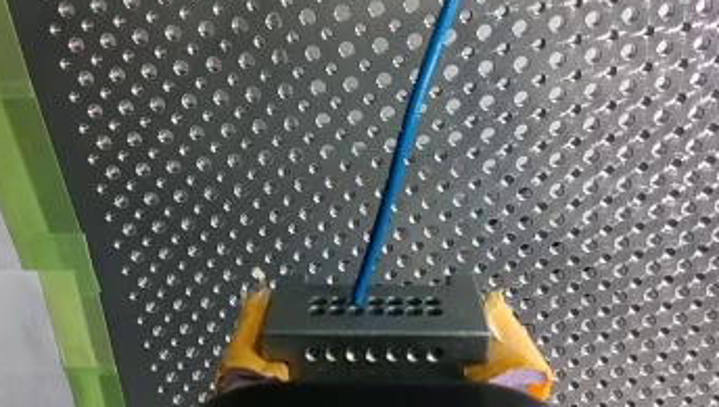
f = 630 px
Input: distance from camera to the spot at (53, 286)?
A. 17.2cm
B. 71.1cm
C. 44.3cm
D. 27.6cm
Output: C.
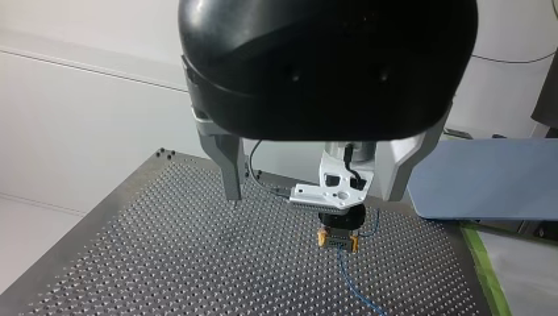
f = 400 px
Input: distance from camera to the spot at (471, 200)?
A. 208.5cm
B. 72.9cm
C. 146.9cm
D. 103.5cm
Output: D.
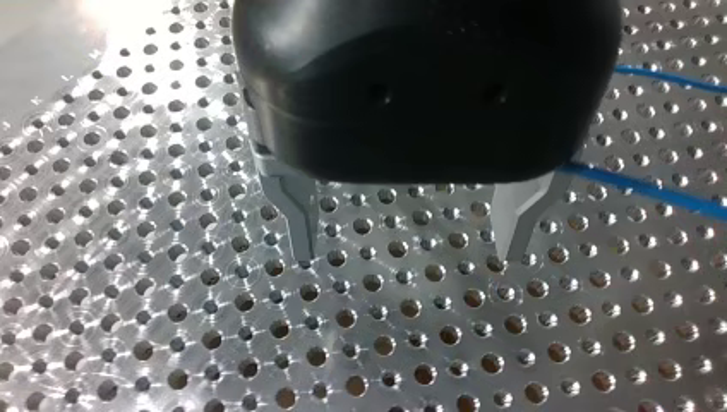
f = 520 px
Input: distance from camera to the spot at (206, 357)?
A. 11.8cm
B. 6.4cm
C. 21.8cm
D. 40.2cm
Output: C.
